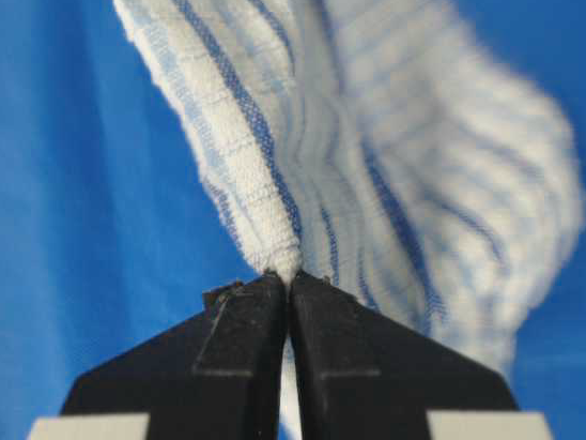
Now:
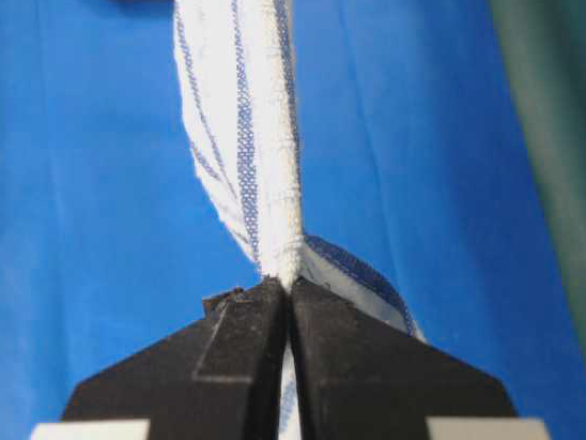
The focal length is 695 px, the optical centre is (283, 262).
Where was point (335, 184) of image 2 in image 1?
out of view
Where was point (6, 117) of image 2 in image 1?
out of view
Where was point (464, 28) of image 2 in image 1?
out of view
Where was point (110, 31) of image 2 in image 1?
out of view
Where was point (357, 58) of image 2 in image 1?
out of view
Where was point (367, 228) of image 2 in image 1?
out of view
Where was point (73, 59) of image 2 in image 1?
out of view
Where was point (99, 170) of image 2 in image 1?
out of view
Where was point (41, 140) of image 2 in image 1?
out of view
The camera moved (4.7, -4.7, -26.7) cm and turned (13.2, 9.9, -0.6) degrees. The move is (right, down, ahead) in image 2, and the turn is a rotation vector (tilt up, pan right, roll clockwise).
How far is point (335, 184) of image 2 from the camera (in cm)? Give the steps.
In image 1: out of view, so can't triangulate
Depth by eye ≈ 48.6 cm
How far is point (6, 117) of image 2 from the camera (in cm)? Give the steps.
In image 1: out of view, so can't triangulate
Depth by eye ≈ 45.2 cm
